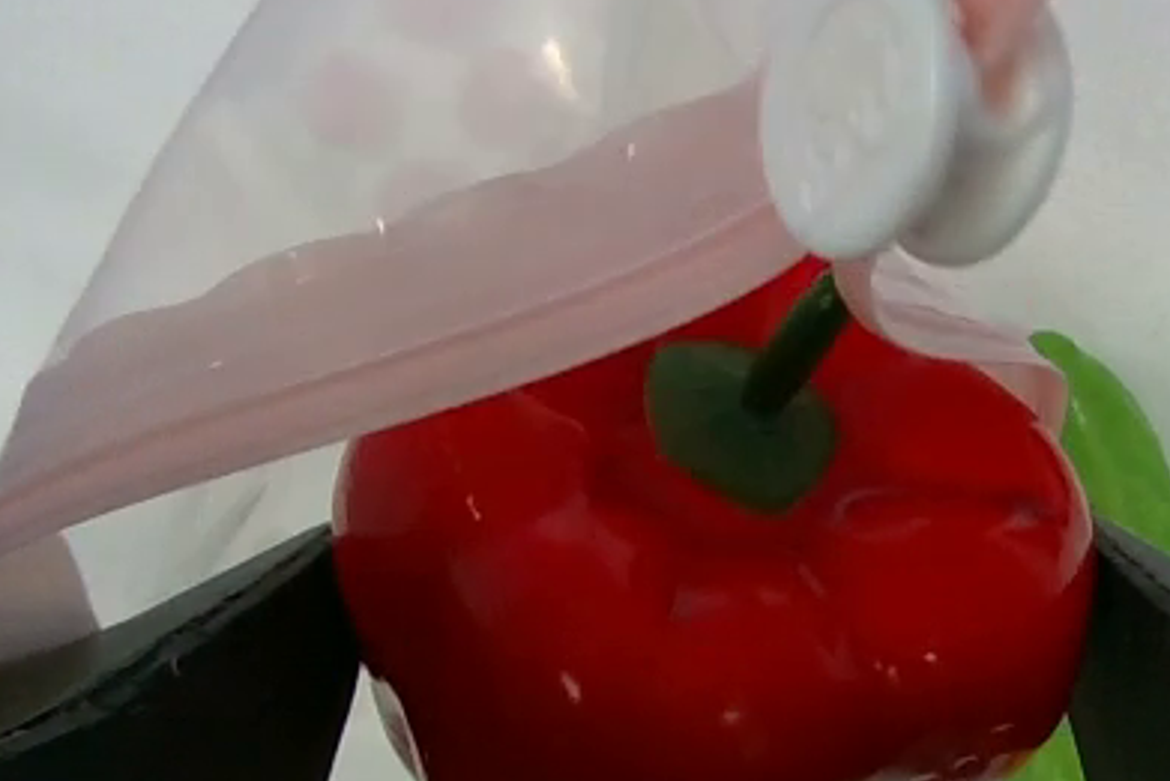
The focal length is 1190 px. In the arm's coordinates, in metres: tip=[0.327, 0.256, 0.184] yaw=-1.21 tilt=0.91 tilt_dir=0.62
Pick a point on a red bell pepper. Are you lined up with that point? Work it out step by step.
Red bell pepper: pixel (713, 668)
Where the gripper would land if lowered straight down: (703, 544)
Gap right in the picture ≈ 0.020 m
Gap up in the picture ≈ -0.003 m
Picture right, in the arm's axes = (cos(yaw), sin(yaw)) = (cos(-1.21), sin(-1.21)) = (0.353, -0.936)
Picture up, in the arm's axes = (-sin(yaw), cos(yaw)) = (0.936, 0.353)
Move = gap right · picture right + gap up · picture up = 0.020 · (0.353, -0.936) + (-0.003) · (0.936, 0.353) = (0.004, -0.020) m
New position = tip + move = (0.327, 0.256) + (0.004, -0.020) = (0.331, 0.236) m
Length of the move = √(0.004² + (-0.020)²) = 0.02040 m
Lined up (within 0.02 m)? 0.02040 ≥ 0.02, so no
